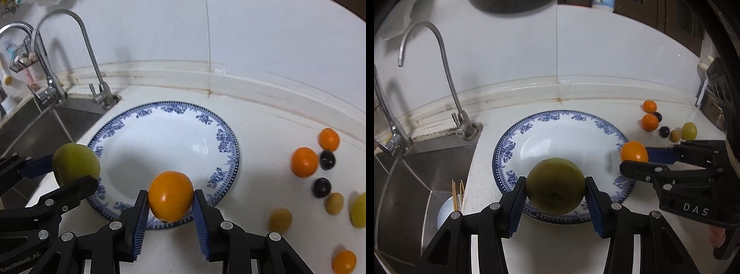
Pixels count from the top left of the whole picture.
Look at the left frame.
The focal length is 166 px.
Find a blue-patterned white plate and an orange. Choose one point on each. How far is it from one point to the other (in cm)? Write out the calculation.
Blue-patterned white plate: pixel (224, 137), depth ~ 21.8 cm
Orange: pixel (170, 195), depth ~ 10.6 cm
Difference in the image plane ~ 8.8 cm
Depth difference = 21.8 - 10.6 = 11.2 cm
Distance = sqrt(difference in the image plane**2 + depth difference**2) = sqrt(8.8**2 + 11.2**2) = 14.2 cm
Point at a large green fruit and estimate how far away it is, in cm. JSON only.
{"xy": [75, 162], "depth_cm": 12.9}
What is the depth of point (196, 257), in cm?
13.4
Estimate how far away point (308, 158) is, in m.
0.150
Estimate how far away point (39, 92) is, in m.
0.624
